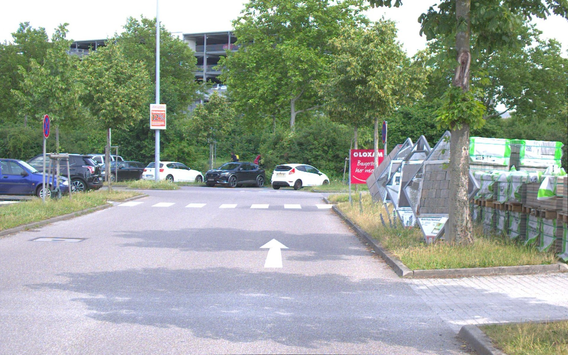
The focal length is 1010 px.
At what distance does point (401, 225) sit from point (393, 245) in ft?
4.94

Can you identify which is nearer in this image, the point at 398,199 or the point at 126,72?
the point at 398,199

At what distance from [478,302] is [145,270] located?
15.4ft

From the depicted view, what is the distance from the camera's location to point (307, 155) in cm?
6597

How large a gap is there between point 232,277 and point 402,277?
85.3 inches

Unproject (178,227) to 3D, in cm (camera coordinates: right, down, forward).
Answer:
(-218, 113, 2135)

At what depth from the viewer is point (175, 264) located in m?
14.3

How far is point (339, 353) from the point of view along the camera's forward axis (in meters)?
7.92

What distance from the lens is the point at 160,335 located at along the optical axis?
860cm

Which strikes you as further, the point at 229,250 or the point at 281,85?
the point at 281,85

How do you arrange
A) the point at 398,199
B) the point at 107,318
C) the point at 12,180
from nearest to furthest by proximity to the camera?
the point at 107,318, the point at 398,199, the point at 12,180

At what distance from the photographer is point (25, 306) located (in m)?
10.2

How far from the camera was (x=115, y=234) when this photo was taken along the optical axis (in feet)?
63.8

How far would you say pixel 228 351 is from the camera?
7.92m

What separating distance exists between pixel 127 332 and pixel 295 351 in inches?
65.4

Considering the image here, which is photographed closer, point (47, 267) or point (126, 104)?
point (47, 267)

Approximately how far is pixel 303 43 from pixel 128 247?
57.4 meters

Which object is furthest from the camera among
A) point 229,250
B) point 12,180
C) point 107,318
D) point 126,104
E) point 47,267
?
point 126,104

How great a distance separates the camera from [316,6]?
244ft

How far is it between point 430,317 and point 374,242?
802 cm

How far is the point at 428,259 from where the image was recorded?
13.3 metres

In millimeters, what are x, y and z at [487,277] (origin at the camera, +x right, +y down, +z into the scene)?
(2535, 1277, 12540)

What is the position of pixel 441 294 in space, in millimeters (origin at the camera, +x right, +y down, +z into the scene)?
(1783, 1341, 11358)
